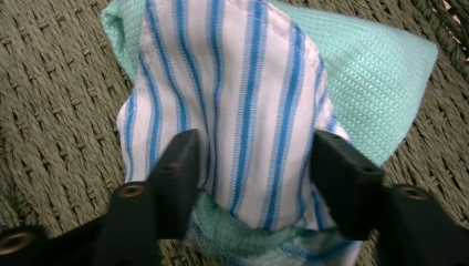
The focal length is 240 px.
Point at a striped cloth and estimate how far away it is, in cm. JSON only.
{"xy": [230, 81], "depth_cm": 8.3}
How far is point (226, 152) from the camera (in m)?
0.088
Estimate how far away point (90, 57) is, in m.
0.141
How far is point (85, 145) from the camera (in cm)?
13.4
